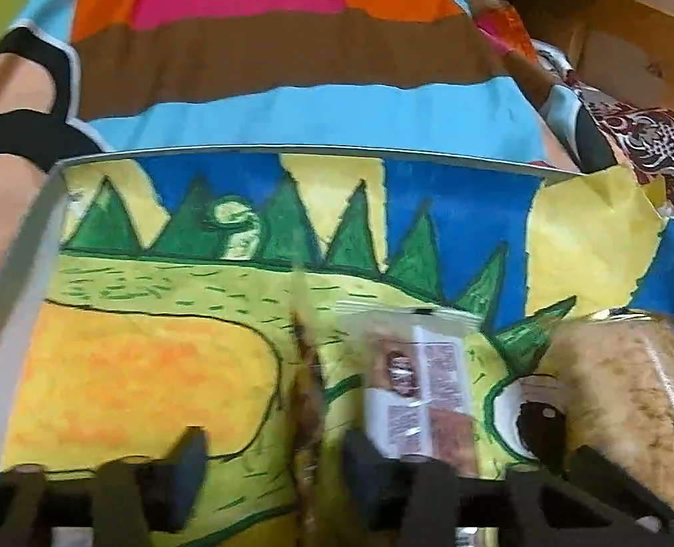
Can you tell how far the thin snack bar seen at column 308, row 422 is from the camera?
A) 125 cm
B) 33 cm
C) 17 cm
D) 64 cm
C)
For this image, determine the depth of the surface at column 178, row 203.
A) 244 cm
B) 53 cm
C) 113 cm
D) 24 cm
D)
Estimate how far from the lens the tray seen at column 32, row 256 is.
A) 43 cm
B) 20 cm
B)
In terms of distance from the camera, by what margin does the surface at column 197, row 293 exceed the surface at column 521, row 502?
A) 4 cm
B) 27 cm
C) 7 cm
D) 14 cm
D)
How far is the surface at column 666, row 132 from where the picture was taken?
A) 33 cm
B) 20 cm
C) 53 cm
A)
